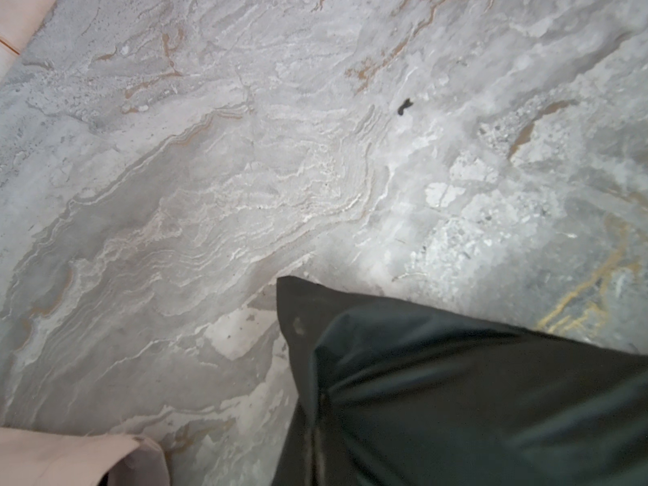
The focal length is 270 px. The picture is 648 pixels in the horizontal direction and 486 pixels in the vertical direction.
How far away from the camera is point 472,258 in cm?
12.1

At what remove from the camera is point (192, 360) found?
0.123 m

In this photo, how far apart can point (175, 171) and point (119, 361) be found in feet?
0.303

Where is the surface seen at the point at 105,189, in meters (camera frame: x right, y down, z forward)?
(-0.119, -0.027, 0.144)

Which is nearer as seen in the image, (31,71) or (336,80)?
(336,80)

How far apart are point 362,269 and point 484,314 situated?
0.053 metres

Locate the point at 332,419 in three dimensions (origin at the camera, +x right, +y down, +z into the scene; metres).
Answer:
(0.002, 0.048, 0.078)

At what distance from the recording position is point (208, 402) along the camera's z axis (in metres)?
0.119

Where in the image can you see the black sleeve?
(478, 399)

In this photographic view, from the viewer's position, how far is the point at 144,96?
15.3 cm

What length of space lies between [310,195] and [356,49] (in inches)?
3.07

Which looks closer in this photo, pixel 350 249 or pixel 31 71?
pixel 350 249

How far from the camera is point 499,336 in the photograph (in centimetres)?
12.1

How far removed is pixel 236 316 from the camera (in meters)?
0.125

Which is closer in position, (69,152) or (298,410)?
(298,410)

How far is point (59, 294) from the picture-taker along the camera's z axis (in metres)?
0.136

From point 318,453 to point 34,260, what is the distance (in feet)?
0.582

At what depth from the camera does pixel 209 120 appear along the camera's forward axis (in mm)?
146
